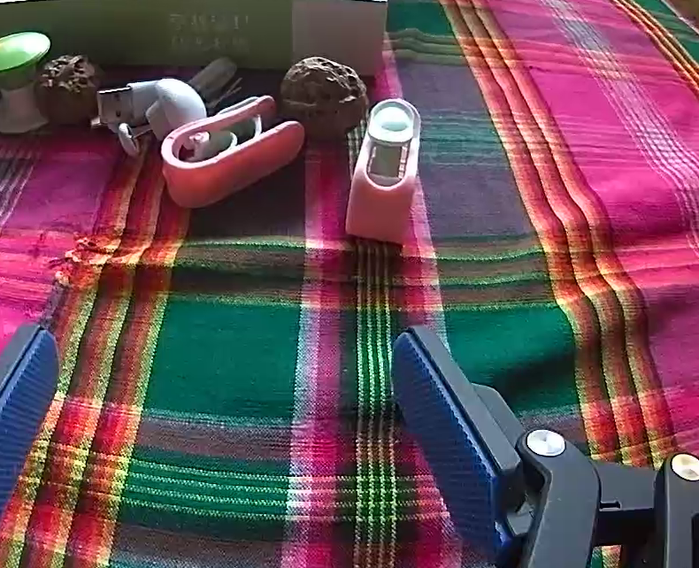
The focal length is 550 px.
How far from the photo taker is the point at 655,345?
5.90 inches

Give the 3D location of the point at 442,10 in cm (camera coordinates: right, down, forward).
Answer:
(5.7, -14.4, 26.8)

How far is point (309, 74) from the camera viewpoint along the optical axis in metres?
0.173

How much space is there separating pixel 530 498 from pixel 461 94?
0.602 ft

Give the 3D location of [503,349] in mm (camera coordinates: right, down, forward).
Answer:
(43, 19, 146)

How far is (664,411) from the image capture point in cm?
13.8

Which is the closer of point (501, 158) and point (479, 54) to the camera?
point (501, 158)

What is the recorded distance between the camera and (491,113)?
214 millimetres

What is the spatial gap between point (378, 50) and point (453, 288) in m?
0.109

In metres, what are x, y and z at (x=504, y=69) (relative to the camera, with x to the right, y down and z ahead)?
(0.078, -0.096, 0.237)

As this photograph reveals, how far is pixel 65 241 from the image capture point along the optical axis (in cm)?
15.3

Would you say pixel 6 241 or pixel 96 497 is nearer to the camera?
pixel 96 497

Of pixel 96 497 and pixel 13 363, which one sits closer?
pixel 13 363

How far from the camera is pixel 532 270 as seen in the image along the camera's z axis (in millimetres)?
164

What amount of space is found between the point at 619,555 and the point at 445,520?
0.050 m

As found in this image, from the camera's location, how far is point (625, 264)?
17.0cm

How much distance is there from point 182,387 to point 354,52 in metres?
0.150

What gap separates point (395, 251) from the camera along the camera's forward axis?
16.2cm

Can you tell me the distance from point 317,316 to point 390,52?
146mm

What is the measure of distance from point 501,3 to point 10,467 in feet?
1.050

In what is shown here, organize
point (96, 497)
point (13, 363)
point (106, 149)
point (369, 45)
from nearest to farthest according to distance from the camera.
point (13, 363), point (96, 497), point (106, 149), point (369, 45)

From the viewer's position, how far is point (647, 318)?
15.5 cm

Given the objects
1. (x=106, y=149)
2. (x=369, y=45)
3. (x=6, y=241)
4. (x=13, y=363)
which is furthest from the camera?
(x=369, y=45)
